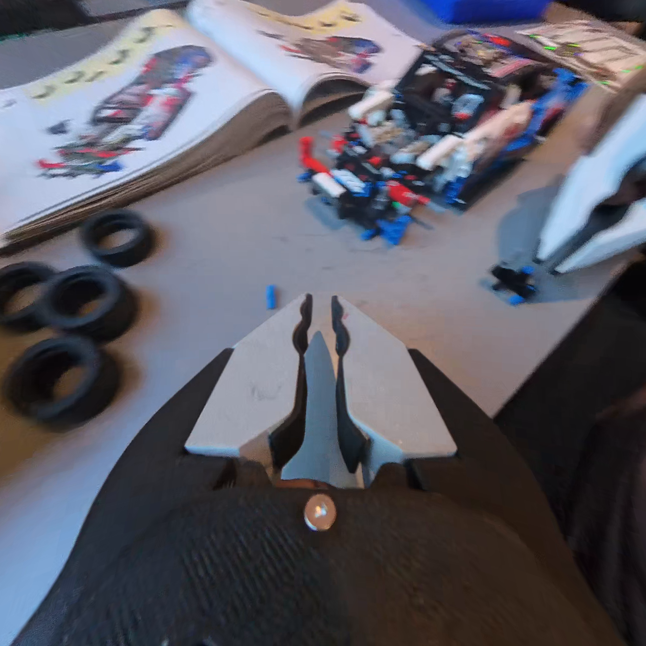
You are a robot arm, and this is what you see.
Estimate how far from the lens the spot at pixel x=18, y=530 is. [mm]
Approx. 126 millimetres
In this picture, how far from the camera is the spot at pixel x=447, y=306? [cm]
Approx. 19.7 centimetres
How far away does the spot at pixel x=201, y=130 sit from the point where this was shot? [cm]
Approx. 21.7 centimetres
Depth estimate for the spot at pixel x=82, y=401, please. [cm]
Approx. 13.3 centimetres
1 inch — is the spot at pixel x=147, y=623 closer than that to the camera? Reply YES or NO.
NO
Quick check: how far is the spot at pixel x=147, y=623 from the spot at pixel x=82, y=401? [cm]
Approx. 13.3 centimetres
